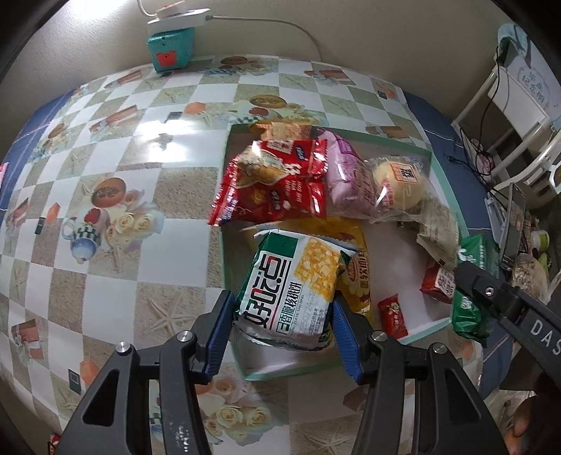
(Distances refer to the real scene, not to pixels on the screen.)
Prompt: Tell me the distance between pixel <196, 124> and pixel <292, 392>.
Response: 30.7 cm.

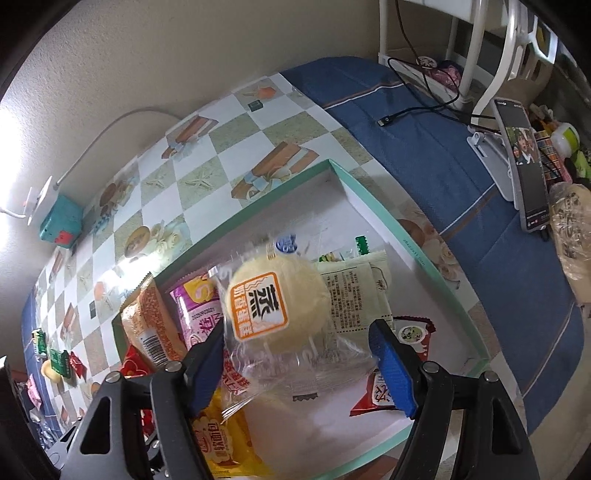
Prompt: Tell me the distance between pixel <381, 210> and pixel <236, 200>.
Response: 14.7 cm.

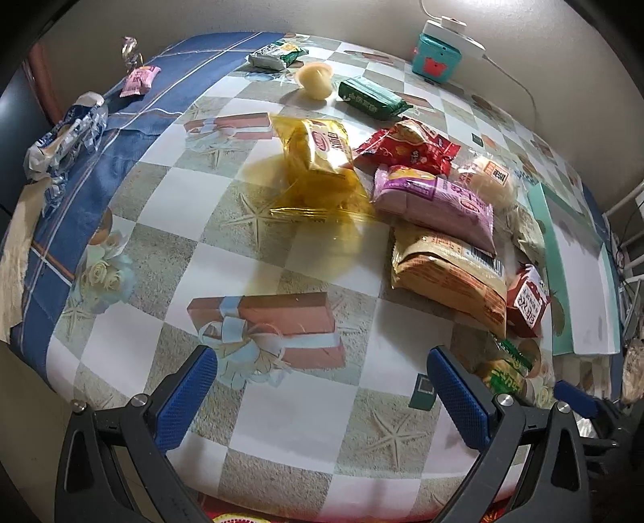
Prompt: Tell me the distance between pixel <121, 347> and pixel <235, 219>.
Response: 12.7 cm.

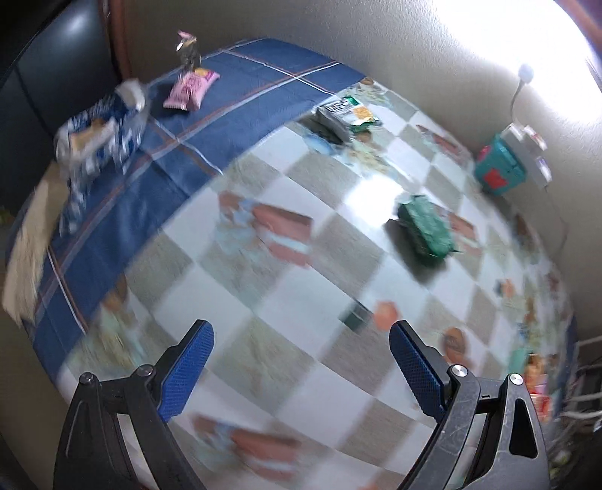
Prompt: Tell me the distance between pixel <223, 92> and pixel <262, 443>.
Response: 41.9 cm.

